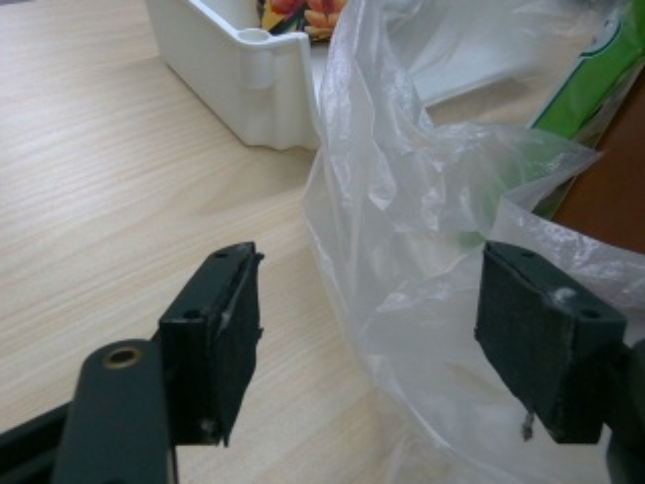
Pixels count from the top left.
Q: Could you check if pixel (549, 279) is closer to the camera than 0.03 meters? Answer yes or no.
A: No.
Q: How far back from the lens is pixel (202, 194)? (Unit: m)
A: 0.256
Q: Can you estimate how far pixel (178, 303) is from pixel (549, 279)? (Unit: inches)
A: 2.6
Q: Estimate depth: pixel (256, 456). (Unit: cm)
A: 16.1
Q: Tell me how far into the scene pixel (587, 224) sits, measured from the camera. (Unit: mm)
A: 165
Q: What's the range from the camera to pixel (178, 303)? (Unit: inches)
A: 2.9
